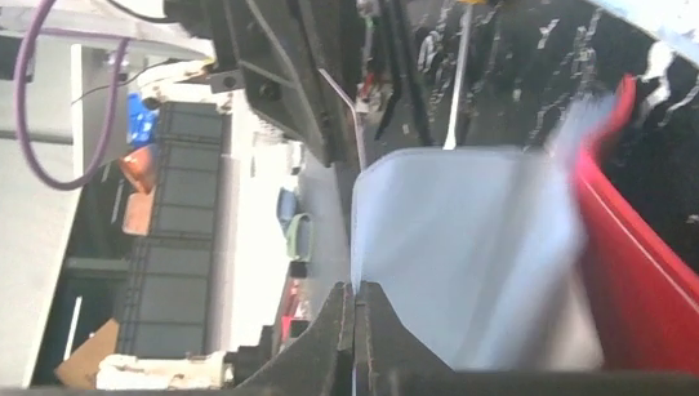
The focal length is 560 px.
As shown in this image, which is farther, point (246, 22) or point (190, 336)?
point (190, 336)

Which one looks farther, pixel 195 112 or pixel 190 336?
pixel 195 112

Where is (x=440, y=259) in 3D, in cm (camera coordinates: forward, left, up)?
(15.5, -2.5, -1.7)

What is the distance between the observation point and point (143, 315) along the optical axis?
2.370 metres

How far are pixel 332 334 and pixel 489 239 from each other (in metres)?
0.074

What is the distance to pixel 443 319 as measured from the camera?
155 mm

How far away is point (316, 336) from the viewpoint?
0.100 metres

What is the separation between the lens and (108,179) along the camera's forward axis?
3.147m

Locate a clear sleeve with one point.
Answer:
[449,254]

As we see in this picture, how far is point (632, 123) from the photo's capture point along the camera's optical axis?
0.200 m

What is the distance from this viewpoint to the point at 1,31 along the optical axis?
48.2cm

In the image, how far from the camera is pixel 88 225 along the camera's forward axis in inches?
116.68

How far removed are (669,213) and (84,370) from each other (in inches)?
104.95

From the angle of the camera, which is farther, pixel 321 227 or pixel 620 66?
pixel 321 227

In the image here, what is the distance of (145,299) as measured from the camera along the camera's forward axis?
241.3 cm

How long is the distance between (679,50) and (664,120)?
26mm

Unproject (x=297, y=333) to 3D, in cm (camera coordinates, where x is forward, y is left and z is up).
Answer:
(86.2, 8.0, -21.0)

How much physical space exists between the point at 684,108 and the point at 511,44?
132mm
